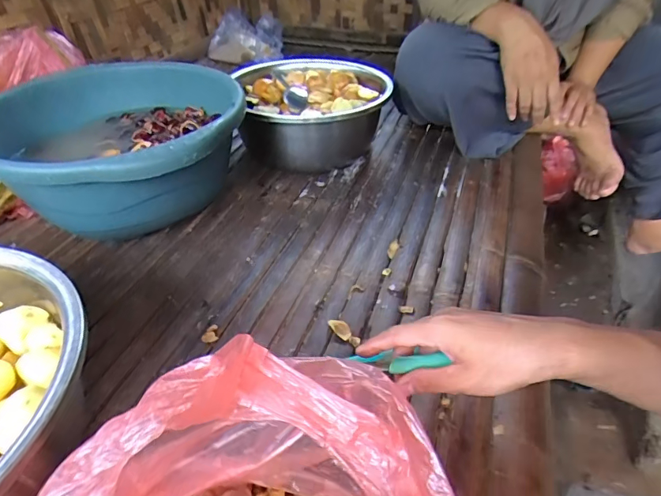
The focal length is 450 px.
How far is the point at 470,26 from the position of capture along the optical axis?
71.3cm

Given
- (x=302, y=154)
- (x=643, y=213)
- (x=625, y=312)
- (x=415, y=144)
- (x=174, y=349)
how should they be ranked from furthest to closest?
(x=625, y=312)
(x=643, y=213)
(x=415, y=144)
(x=302, y=154)
(x=174, y=349)

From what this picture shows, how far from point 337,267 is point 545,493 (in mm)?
317

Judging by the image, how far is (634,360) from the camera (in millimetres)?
315

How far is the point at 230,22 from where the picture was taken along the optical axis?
4.238 feet

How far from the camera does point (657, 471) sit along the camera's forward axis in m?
0.910

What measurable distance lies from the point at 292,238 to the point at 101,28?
698 millimetres

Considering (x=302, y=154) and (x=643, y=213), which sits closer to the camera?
(x=302, y=154)

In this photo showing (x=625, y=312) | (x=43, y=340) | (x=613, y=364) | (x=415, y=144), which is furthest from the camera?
(x=625, y=312)

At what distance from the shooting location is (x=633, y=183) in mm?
1001

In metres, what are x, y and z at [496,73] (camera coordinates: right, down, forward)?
(0.285, -0.299, 0.760)

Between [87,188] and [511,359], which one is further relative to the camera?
[87,188]

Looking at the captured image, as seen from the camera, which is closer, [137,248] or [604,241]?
[137,248]

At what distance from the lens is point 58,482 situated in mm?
200

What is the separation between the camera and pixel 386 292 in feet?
1.718

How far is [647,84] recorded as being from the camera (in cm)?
88.8

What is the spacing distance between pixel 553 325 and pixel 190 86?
63.4 cm

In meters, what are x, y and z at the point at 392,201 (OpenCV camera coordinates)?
(0.095, -0.072, 0.684)

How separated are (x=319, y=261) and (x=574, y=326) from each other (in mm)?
317

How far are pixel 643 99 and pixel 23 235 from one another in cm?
114.4

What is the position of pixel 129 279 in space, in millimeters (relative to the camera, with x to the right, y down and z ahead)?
(-249, 39, 555)

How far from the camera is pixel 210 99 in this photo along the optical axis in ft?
2.319

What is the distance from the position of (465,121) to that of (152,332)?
598 mm
